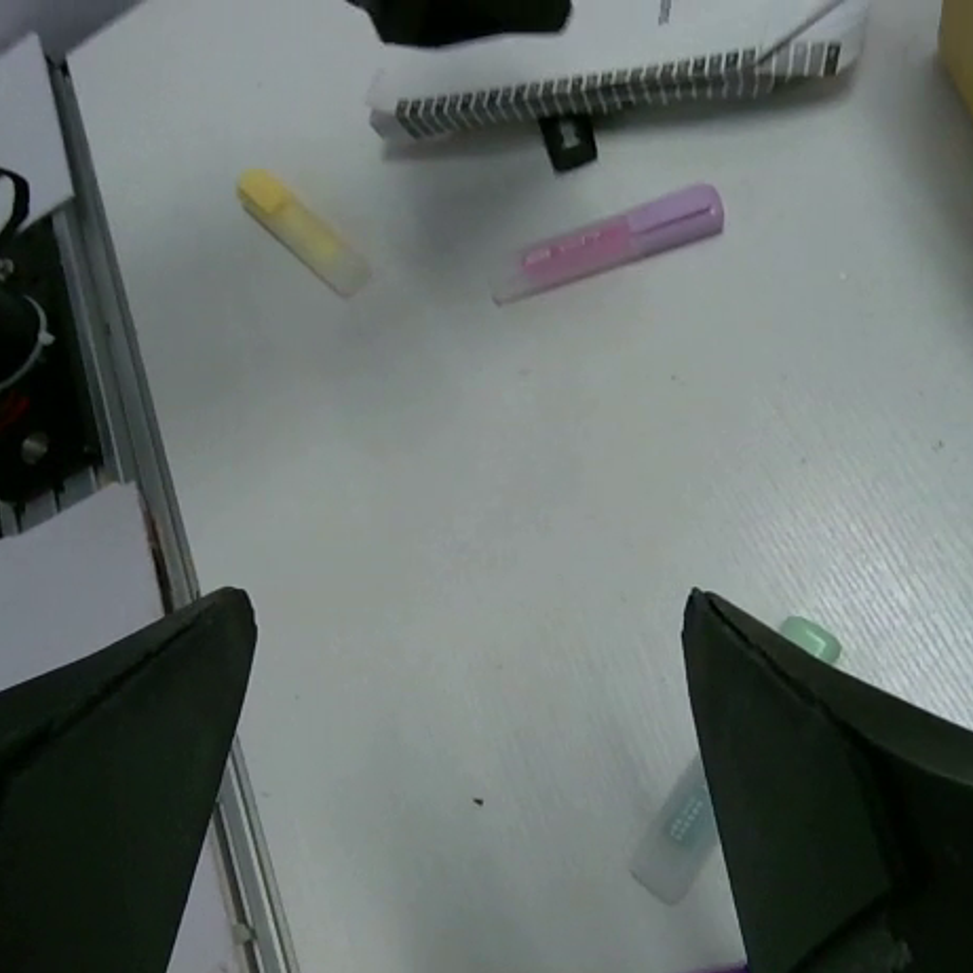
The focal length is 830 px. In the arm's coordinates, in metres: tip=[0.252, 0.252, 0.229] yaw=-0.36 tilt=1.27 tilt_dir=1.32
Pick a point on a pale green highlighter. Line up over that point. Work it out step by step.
Pale green highlighter: pixel (682, 836)
Going straight down, the gripper lands at: (647, 738)
Gap right in the image ≈ 0.013 m
Gap up in the image ≈ -0.038 m
Image right, in the arm's axes = (cos(yaw), sin(yaw)) = (cos(-0.36), sin(-0.36)) = (0.936, -0.352)
Image up, in the arm's axes = (-sin(yaw), cos(yaw)) = (0.352, 0.936)
Move = gap right * image right + gap up * image up = 0.013 * (0.936, -0.352) + (-0.038) * (0.352, 0.936) = (-0.001, -0.040) m
Goal = tip + move = (0.252, 0.252) + (-0.001, -0.040) = (0.251, 0.212) m
Distance to move = sqrt((-0.001)^2 + (-0.040)^2) = 0.040 m
Lined up before moving (within 0.02 m)? 0.040 >= 0.02, so no
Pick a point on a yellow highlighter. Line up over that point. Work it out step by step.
Yellow highlighter: pixel (302, 229)
Going straight down, the gripper lands at: (647, 738)
Gap right in the image ≈ -0.180 m
Gap up in the image ≈ 0.285 m
Image right, in the arm's axes = (cos(yaw), sin(yaw)) = (cos(-0.36), sin(-0.36)) = (0.936, -0.352)
Image up, in the arm's axes = (-sin(yaw), cos(yaw)) = (0.352, 0.936)
Move = gap right * image right + gap up * image up = -0.180 * (0.936, -0.352) + 0.285 * (0.352, 0.936) = (-0.068, 0.330) m
Goal = tip + move = (0.252, 0.252) + (-0.068, 0.330) = (0.184, 0.582) m
Distance to move = sqrt((-0.068)^2 + 0.330^2) = 0.337 m
Lined up before moving (within 0.02 m)? 0.337 >= 0.02, so no
